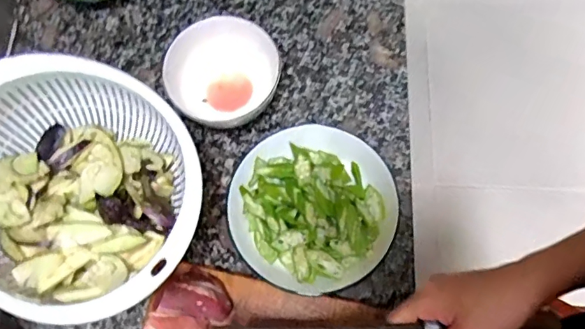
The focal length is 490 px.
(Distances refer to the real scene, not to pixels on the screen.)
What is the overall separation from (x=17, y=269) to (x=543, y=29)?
5.063ft

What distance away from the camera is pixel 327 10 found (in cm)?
61.4

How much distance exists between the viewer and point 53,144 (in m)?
0.530

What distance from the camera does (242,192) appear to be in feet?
1.680

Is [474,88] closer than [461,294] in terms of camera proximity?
No

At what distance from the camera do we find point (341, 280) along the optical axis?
48.8cm

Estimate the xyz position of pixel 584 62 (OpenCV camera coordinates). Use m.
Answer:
(0.902, -0.316, 1.517)

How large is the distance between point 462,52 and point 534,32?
21.8cm

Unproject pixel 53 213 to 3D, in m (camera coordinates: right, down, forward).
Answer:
(-0.229, 0.047, 0.470)

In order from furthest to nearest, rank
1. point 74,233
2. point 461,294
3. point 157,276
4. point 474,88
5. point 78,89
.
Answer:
point 474,88
point 78,89
point 74,233
point 157,276
point 461,294

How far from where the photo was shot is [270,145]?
1.772 ft

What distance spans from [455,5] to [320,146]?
45.34 inches

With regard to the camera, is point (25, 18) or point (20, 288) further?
point (25, 18)

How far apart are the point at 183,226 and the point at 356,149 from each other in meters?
0.203

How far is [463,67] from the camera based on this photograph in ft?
5.056

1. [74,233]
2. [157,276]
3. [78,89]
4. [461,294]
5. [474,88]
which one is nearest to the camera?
[461,294]

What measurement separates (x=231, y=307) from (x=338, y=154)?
0.643 feet

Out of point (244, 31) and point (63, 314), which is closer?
point (63, 314)

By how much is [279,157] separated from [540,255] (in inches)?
10.67

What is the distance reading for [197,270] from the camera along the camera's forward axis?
491 mm

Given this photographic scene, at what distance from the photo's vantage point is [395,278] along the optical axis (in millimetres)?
510

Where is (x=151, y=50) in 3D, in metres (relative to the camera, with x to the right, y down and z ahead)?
(-0.173, -0.140, 0.601)

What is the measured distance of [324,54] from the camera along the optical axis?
0.596 m
